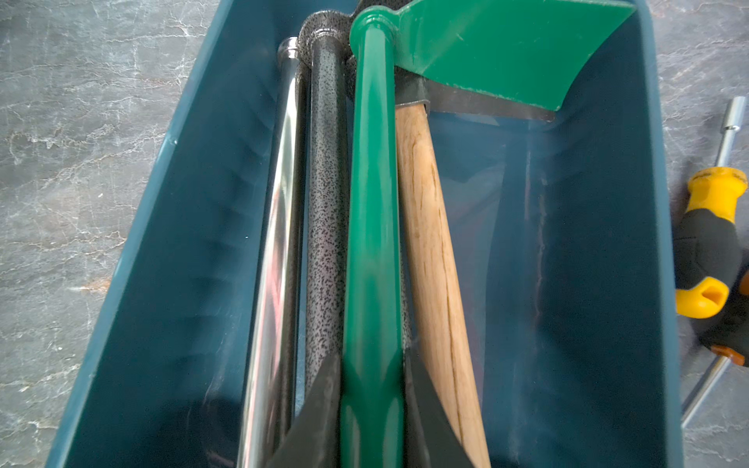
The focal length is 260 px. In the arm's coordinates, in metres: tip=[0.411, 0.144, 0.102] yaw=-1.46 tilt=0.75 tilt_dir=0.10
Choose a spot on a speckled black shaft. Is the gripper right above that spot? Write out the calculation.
Speckled black shaft: at (326, 239)
Going straight down, the gripper lands at: (370, 378)
Error right in the image ≈ -0.022 m
Error up in the image ≈ 0.055 m
Image right, in the arm's axes = (cos(yaw), sin(yaw)) = (cos(-1.46), sin(-1.46)) = (0.111, -0.994)
Image up, in the arm's axes = (-sin(yaw), cos(yaw)) = (0.994, 0.111)
Move = error right · image right + error up · image up = -0.022 · (0.111, -0.994) + 0.055 · (0.994, 0.111) = (0.052, 0.028) m
New position = tip + move = (0.411, 0.144) + (0.052, 0.028) = (0.463, 0.172) m
Distance to move = √(0.052² + 0.028²) = 0.059 m
Lined up (within 0.02 m)? 0.059 ≥ 0.02, so no
